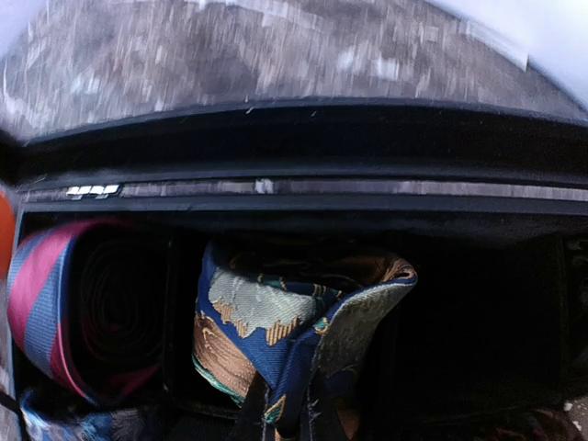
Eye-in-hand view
**Question:** Would you say the point at (498, 47) is behind the point at (345, 351), depth-wise, from the camera's view? Reply YES or NO.
**Answer:** YES

**Question:** Nearer to camera: the point at (298, 49), or the point at (368, 300)?
**Answer:** The point at (368, 300) is nearer the lens.

**Question:** What's the z-distance of the point at (181, 44) from the camera, in inches?
**Answer:** It's roughly 8.8 in from the lens.

